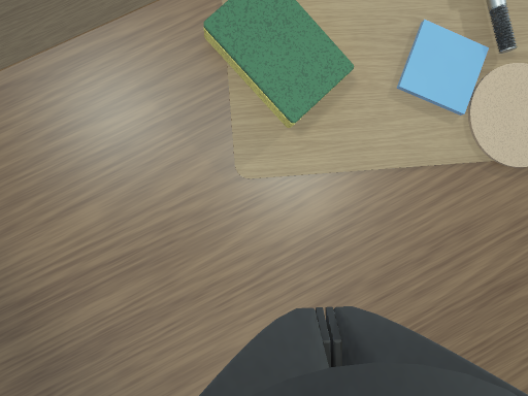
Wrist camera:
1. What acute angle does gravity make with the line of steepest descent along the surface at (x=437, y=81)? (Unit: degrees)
90°
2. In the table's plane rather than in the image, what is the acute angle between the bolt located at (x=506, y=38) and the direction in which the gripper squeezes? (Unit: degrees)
79°
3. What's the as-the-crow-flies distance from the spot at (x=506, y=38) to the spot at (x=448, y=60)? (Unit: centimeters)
5.4 cm
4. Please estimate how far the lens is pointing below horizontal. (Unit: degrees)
84°
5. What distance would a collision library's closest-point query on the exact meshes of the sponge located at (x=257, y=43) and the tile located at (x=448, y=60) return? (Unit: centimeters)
5.0 cm
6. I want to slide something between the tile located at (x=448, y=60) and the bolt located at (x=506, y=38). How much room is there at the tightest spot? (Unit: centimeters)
0.7 cm
